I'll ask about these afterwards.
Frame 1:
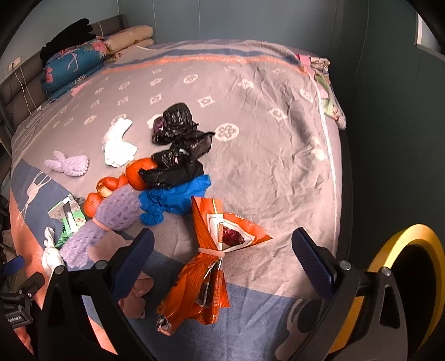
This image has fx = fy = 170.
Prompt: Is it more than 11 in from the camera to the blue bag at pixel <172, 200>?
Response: no

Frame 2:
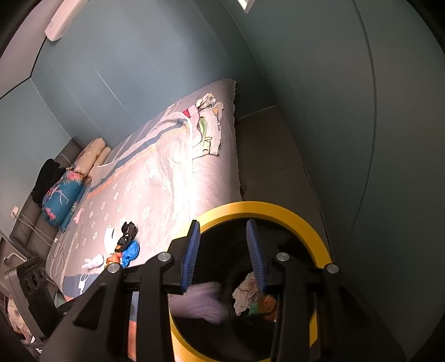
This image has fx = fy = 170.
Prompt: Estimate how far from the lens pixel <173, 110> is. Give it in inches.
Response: ~54.0 in

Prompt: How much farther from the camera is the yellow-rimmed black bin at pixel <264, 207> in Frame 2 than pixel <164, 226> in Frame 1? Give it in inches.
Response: 2.5 in

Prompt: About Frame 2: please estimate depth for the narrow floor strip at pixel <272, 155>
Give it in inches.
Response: ~44.7 in

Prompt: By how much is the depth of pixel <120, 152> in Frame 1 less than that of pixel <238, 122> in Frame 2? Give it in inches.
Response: 55.3 in

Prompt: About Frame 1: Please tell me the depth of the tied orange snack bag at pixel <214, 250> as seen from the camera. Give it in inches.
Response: ~5.5 in

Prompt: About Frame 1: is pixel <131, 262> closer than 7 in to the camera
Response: yes

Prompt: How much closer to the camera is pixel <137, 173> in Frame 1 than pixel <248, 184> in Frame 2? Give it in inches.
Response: 34.0 in

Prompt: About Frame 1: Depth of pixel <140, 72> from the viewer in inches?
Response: ~21.5 in

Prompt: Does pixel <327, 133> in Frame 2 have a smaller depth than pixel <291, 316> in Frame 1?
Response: no

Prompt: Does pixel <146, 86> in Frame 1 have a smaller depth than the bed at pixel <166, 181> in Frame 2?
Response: yes

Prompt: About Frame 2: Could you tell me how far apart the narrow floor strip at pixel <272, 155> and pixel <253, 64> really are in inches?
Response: ~35.5 in

